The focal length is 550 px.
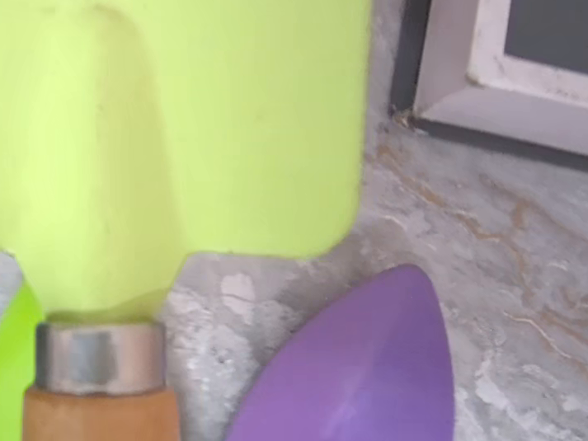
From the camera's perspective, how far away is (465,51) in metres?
0.196

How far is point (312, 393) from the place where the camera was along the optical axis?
194 mm

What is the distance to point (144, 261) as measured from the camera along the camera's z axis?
0.075 m

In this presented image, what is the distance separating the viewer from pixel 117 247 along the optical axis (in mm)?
72

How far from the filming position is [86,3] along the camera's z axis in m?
0.072

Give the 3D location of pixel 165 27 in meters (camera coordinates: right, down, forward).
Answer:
(-0.018, -0.025, 0.076)

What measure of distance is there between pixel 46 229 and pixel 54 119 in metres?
0.014

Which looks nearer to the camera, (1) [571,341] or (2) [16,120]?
(2) [16,120]

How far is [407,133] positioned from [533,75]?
0.150ft

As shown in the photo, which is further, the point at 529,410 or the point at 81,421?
the point at 529,410

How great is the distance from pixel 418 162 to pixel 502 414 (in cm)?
8.7

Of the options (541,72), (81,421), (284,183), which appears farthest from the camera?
(541,72)

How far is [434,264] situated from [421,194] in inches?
0.94

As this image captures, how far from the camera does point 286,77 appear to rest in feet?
0.271

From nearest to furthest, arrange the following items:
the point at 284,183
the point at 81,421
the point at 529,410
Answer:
the point at 81,421 < the point at 284,183 < the point at 529,410

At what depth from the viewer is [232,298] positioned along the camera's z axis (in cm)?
20.1

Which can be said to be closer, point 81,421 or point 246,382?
point 81,421

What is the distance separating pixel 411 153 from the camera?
0.227 metres

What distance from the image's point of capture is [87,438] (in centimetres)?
6.4

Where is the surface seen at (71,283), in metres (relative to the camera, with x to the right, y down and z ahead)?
(-0.030, 0.008, 0.070)

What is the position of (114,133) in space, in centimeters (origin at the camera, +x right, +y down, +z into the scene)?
(-2.4, -1.1, 7.2)

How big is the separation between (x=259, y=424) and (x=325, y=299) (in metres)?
0.048
